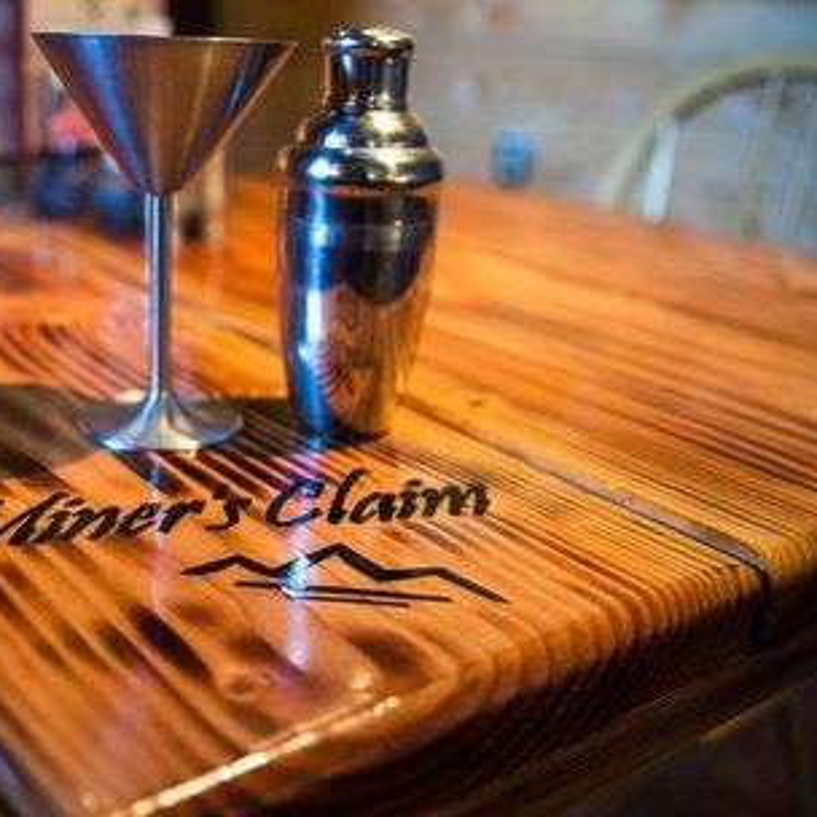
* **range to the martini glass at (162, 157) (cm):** 71
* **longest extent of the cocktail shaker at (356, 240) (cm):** 17
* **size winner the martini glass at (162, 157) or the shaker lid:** martini glass
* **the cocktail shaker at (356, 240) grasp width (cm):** 7
